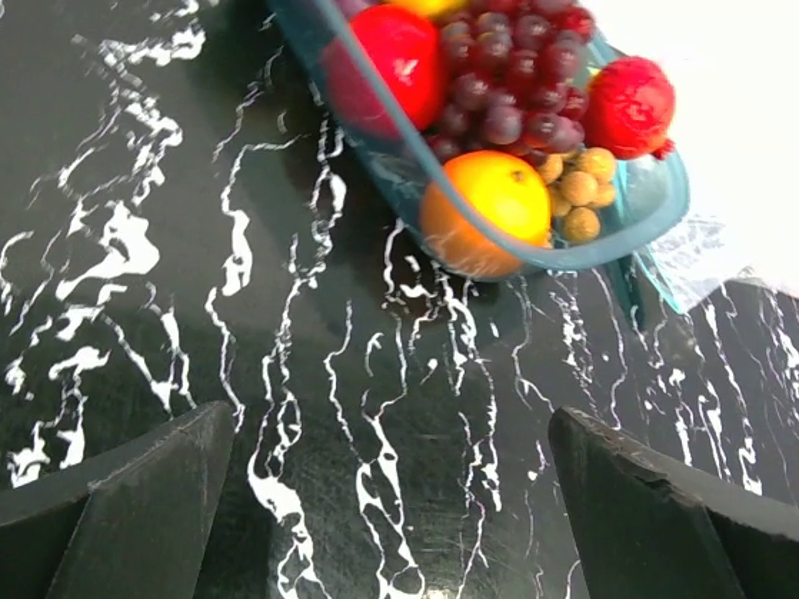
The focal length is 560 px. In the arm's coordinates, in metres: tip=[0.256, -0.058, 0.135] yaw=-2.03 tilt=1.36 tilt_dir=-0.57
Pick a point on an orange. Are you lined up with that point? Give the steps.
Orange: at (496, 182)
Going straight down, the gripper lands at: (257, 504)
Offset right in the picture ≈ 0.093 m
Offset up in the picture ≈ 0.174 m
Picture right, in the arm's axes = (cos(yaw), sin(yaw)) = (cos(-2.03), sin(-2.03)) = (-0.443, -0.896)
Picture up, in the arm's axes = (-sin(yaw), cos(yaw)) = (0.896, -0.443)
Move = offset right × picture right + offset up × picture up = 0.093 × (-0.443, -0.896) + 0.174 × (0.896, -0.443) = (0.115, -0.160) m
Goal = tip + move = (0.256, -0.058) + (0.115, -0.160) = (0.371, -0.218) m
Distance to move = √(0.115² + (-0.160)²) = 0.197 m
Lined up (within 0.02 m)? 0.197 ≥ 0.02, so no
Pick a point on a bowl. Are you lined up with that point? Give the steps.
Bowl: at (651, 186)
Going straight down, the gripper lands at: (257, 504)
Offset right in the picture ≈ 0.240 m
Offset up in the picture ≈ 0.239 m
Picture right, in the arm's axes = (cos(yaw), sin(yaw)) = (cos(-2.03), sin(-2.03)) = (-0.443, -0.896)
Picture up, in the arm's axes = (-sin(yaw), cos(yaw)) = (0.896, -0.443)
Move = offset right × picture right + offset up × picture up = 0.240 × (-0.443, -0.896) + 0.239 × (0.896, -0.443) = (0.108, -0.321) m
Goal = tip + move = (0.256, -0.058) + (0.108, -0.321) = (0.364, -0.379) m
Distance to move = √(0.108² + (-0.321)²) = 0.339 m
Lined up (within 0.02 m)? 0.339 ≥ 0.02, so no
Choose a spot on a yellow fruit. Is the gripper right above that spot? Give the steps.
Yellow fruit: at (582, 228)
Going straight down, the gripper lands at: (257, 504)
Offset right in the picture ≈ 0.201 m
Offset up in the picture ≈ 0.210 m
Picture right, in the arm's axes = (cos(yaw), sin(yaw)) = (cos(-2.03), sin(-2.03)) = (-0.443, -0.896)
Picture up, in the arm's axes = (-sin(yaw), cos(yaw)) = (0.896, -0.443)
Move = offset right × picture right + offset up × picture up = 0.201 × (-0.443, -0.896) + 0.210 × (0.896, -0.443) = (0.099, -0.273) m
Goal = tip + move = (0.256, -0.058) + (0.099, -0.273) = (0.355, -0.331) m
Distance to move = √(0.099² + (-0.273)²) = 0.290 m
Lined up (within 0.02 m)? 0.290 ≥ 0.02, so no
